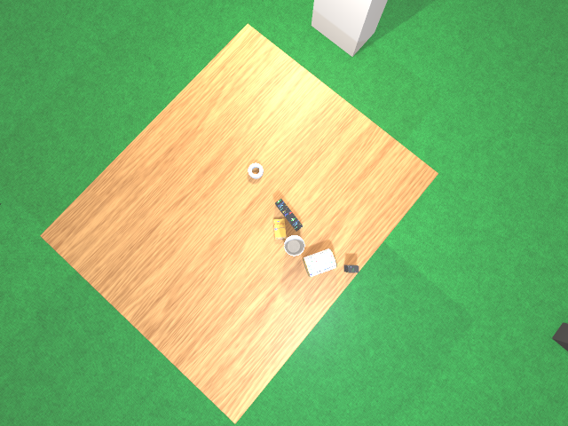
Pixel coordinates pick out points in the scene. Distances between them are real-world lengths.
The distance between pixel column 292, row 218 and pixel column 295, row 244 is 102 millimeters.
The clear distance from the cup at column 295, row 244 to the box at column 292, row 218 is 24 millimeters.
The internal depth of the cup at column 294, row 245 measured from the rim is 91 millimeters.
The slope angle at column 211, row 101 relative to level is 0°.
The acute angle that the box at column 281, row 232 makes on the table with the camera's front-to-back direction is 4°.
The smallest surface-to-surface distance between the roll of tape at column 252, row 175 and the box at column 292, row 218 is 124 millimeters.
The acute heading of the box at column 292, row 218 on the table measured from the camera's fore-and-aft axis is 37°.
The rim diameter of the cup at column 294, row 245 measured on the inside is 69 millimeters.
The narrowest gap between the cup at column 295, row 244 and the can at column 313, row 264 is 23 millimeters.
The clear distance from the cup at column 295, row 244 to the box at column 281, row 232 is 13 millimeters.
